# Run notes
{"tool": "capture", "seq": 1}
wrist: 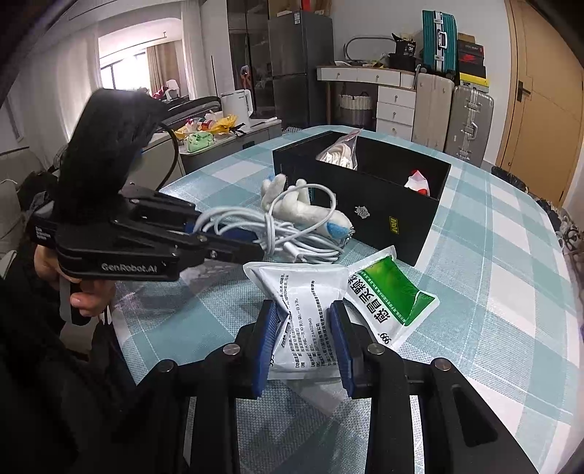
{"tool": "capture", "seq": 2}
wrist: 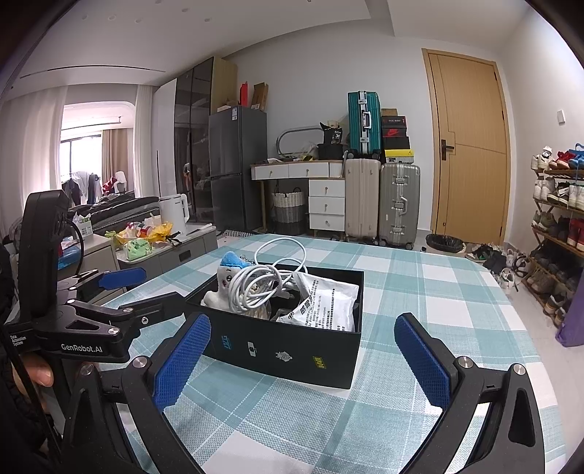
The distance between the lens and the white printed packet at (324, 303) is 20.3 centimetres.
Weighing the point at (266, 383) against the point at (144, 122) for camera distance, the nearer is the point at (266, 383).
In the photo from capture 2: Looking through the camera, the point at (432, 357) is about 6.9 centimetres away.
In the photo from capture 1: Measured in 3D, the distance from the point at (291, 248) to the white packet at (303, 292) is 5.3 centimetres.
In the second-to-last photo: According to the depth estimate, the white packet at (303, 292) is 13.1 centimetres from the camera.
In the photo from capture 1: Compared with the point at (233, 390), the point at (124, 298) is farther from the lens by 11.3 centimetres.
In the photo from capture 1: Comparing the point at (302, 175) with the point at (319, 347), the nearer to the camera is the point at (319, 347).
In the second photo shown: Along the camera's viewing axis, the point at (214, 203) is 249.9 centimetres out.
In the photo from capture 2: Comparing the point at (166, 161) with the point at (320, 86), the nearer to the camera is the point at (320, 86).
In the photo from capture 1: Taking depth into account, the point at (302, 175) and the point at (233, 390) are 20.2 centimetres apart.
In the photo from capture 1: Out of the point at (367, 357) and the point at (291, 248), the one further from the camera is the point at (291, 248).
